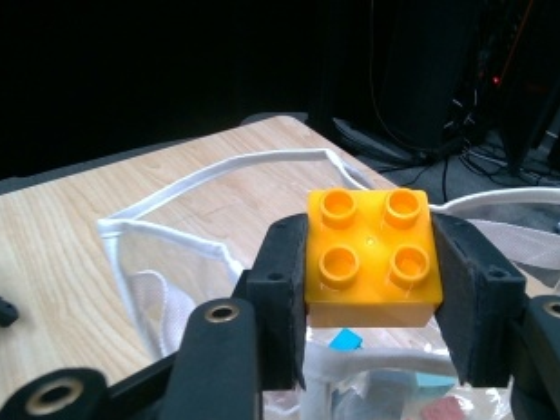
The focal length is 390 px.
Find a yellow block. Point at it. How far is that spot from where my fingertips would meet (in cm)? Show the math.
Where the fingertips would meet: at (367, 247), depth ≈ 11.2 cm
Yellow block: at (370, 254), depth ≈ 9.8 cm
Forward = object depth - fingertip depth = 9.8 - 11.2 = -1.4 cm
Right of the fingertips ≈ 0.0 cm
Down from the fingertips ≈ 0.1 cm
Distance = √(forward² + right² + down²) = √((-1.4)² + 0.0² + 0.1²) = 1.4 cm
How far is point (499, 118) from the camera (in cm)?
207.9
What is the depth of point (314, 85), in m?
1.619
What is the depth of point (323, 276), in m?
0.091
